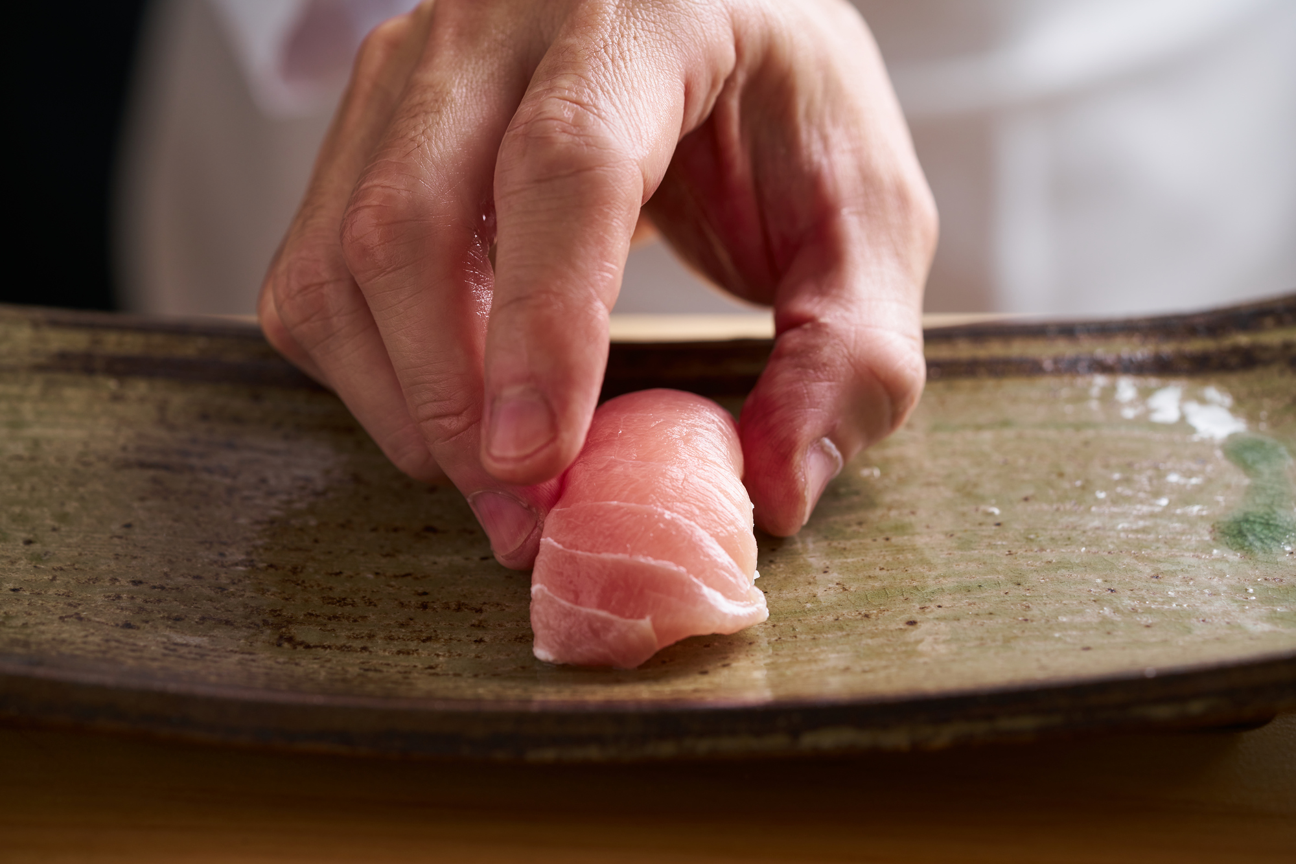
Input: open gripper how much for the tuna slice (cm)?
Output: Looks like 3.1 cm.
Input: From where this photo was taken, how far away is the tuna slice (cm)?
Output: That's 18.4 cm.
